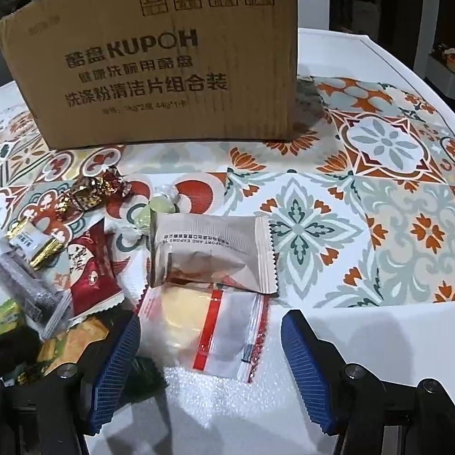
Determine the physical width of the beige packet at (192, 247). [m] 0.035 meters
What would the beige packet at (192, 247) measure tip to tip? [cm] Probably 6.1 centimeters.
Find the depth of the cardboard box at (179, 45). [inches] It's roughly 6.1 inches from the lens.
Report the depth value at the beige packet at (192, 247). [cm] It's roughly 13.1 centimeters from the lens.
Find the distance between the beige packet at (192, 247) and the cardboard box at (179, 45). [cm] ~13.2 centimeters
